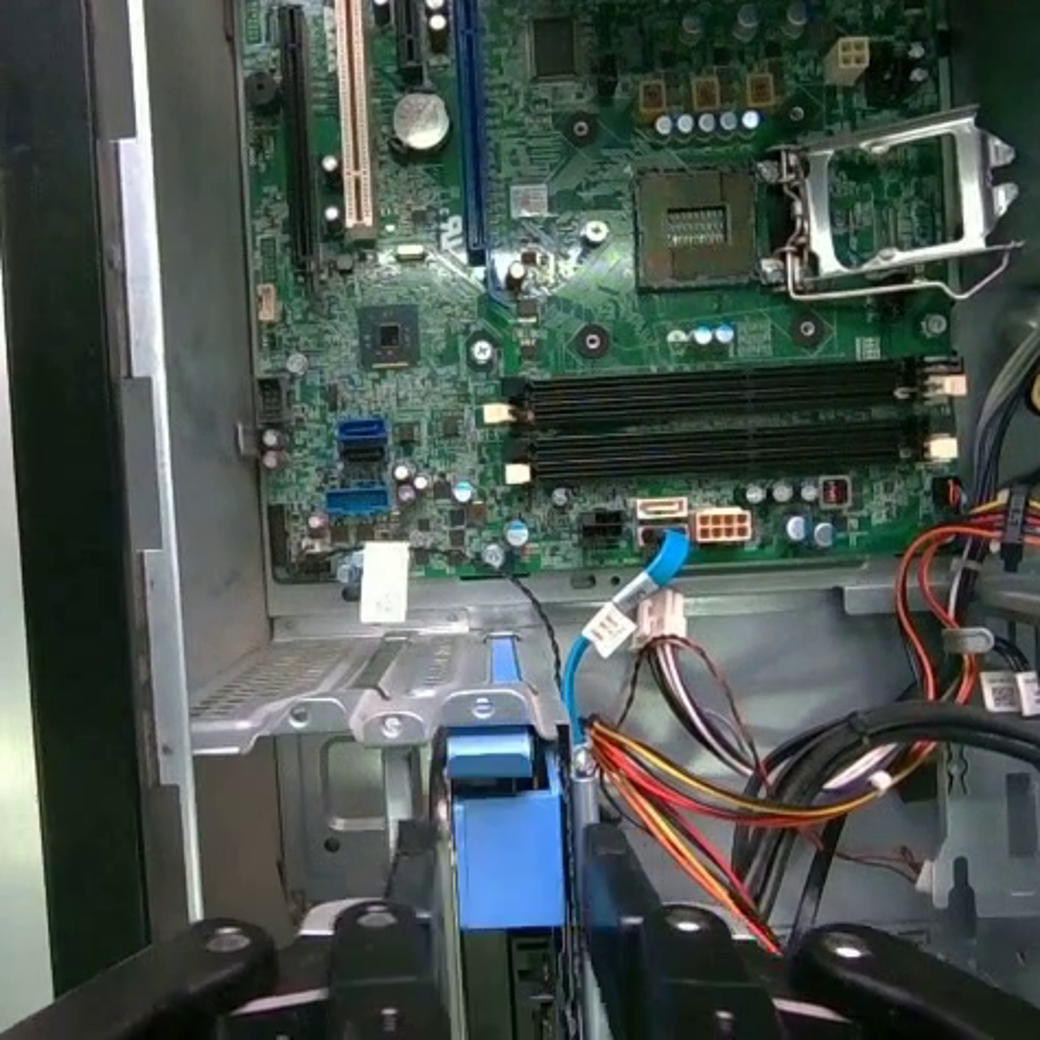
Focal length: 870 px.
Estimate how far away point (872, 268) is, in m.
0.283
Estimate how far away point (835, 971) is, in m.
0.100
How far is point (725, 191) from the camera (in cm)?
29.8
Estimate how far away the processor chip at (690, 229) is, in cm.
30.2
